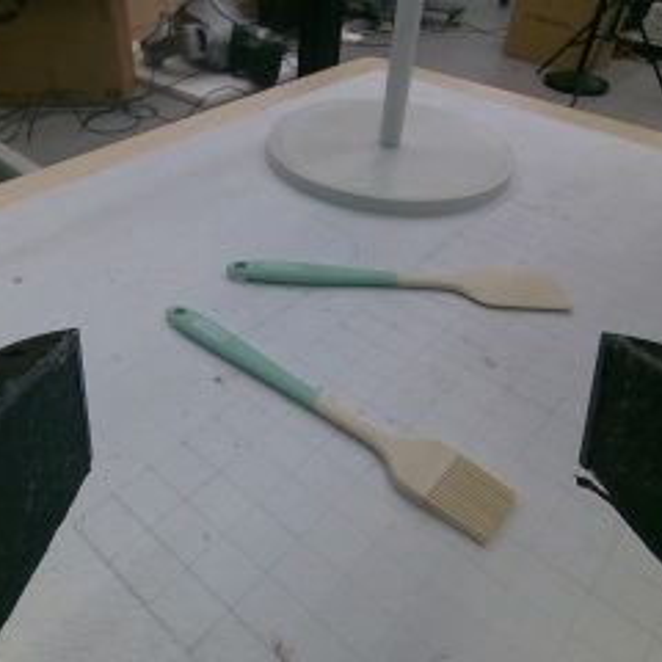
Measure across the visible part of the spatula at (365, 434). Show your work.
Real span ~ 19.6 cm
Endpoints: (168, 316), (502, 516)
Apparent span = sqrt((502 - 168)**2 + (516 - 316)**2) = 389 px
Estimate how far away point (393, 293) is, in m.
0.368
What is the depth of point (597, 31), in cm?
230.4
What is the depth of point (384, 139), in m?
0.503
